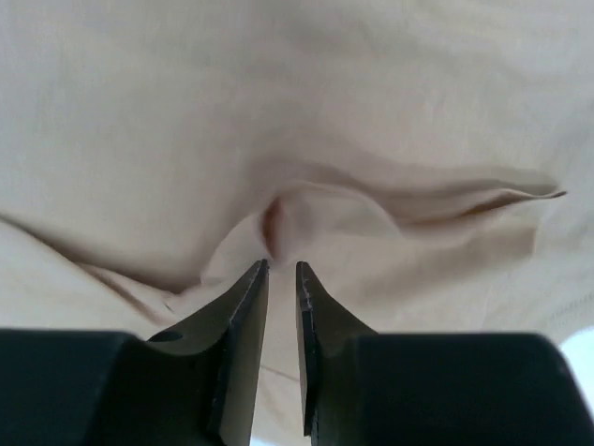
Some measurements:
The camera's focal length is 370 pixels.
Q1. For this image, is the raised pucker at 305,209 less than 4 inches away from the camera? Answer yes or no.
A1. no

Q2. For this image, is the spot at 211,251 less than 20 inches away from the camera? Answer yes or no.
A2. yes

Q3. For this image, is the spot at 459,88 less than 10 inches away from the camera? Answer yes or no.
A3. yes

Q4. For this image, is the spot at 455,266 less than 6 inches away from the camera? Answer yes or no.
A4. no

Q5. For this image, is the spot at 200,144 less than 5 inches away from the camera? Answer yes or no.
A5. no

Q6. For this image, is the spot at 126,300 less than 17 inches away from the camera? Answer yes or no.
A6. yes

